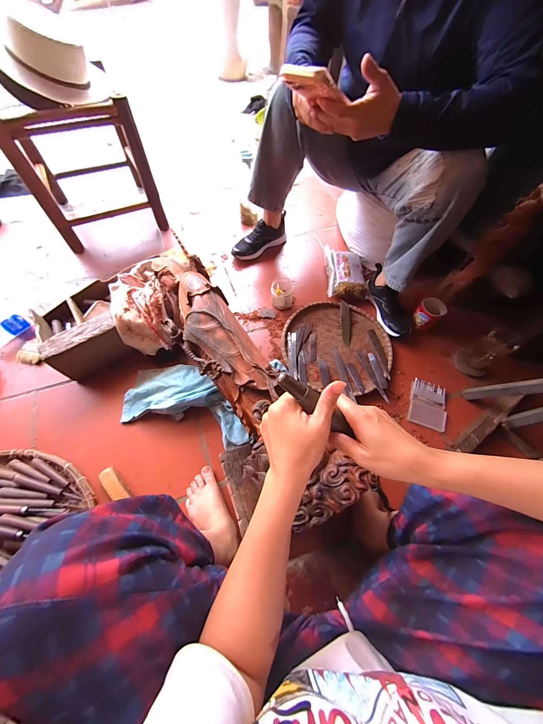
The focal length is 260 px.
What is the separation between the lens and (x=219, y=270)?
38.59 inches

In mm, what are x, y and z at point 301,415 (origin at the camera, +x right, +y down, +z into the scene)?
(35, 63, 305)

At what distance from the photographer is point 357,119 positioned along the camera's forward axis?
0.45 metres

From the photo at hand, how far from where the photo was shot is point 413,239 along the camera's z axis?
64.0 centimetres

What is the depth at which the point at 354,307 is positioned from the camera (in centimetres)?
88.6

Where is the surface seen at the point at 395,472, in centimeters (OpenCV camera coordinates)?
(12.9, 11.5, 27.1)

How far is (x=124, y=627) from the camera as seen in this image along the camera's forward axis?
0.741 feet

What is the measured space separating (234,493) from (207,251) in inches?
34.39

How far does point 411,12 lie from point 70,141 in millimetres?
1808

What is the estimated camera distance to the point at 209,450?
67.5 cm

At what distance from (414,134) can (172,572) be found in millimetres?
778

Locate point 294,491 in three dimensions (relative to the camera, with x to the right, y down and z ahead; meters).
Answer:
(0.025, 0.142, 0.285)

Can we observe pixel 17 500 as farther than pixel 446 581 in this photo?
Yes

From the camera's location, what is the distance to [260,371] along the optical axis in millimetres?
533

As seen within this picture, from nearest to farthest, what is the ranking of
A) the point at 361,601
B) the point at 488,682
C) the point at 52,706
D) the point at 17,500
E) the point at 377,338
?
the point at 52,706
the point at 488,682
the point at 361,601
the point at 17,500
the point at 377,338

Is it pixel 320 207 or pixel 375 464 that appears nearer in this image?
pixel 375 464

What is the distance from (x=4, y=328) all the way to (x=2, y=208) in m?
0.77

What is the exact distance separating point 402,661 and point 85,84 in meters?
1.46

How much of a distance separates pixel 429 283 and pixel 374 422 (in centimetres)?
81.6

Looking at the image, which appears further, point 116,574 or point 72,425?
point 72,425

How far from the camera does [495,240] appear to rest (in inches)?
29.18

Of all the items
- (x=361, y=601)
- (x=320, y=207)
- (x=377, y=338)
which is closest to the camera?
(x=361, y=601)

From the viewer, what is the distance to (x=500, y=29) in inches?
17.96
